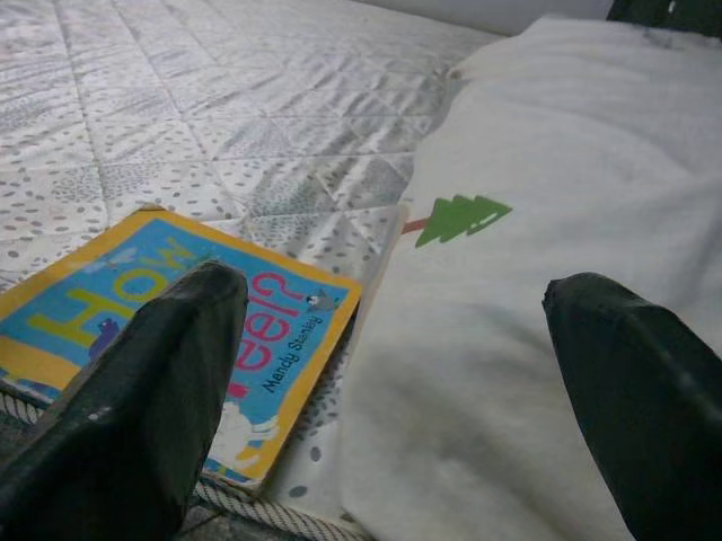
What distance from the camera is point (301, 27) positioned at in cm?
94.9

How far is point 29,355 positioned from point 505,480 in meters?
0.24

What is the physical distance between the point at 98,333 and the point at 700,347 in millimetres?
274

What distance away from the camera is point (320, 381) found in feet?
0.89

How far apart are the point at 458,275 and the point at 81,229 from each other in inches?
11.20

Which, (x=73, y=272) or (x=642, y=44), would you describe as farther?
(x=642, y=44)

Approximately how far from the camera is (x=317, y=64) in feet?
2.49

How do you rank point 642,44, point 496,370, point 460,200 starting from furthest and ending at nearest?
point 642,44 → point 460,200 → point 496,370

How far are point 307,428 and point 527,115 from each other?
0.729 feet

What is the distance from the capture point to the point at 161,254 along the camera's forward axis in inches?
12.64

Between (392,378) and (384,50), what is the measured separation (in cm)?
86.9

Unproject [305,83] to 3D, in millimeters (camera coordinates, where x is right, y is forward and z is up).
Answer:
(-81, 671, 265)

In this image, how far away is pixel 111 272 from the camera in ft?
0.97

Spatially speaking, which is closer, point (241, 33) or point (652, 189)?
point (652, 189)

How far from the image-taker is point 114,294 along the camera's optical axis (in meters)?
0.28

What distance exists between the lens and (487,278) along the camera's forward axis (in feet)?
0.62

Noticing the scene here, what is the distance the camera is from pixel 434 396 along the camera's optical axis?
18.1 cm

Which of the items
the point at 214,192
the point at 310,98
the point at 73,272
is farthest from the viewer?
the point at 310,98

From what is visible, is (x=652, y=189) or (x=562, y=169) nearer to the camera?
(x=652, y=189)

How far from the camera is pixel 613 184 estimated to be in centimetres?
19.9

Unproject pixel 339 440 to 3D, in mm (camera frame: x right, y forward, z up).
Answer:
(-10, 209, -80)

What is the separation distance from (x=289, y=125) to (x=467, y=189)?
356 millimetres

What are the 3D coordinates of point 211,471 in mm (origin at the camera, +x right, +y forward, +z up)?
(-68, 208, -94)
